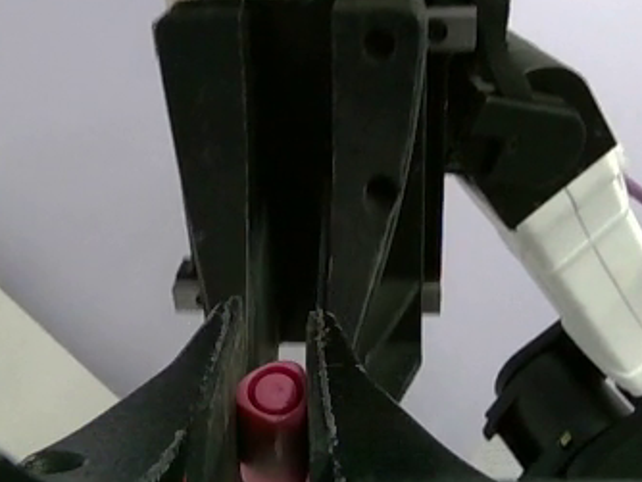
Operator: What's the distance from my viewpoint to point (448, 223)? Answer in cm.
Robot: Maybe 79.7 cm.
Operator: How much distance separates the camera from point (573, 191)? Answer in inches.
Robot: That's 12.7 in.
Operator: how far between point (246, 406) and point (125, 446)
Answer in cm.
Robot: It comes to 3.8 cm.
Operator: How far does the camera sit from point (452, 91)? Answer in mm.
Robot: 271 mm, roughly.
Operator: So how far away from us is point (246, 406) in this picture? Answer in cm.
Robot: Around 11.7 cm.
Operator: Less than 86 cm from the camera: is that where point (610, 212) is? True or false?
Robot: True
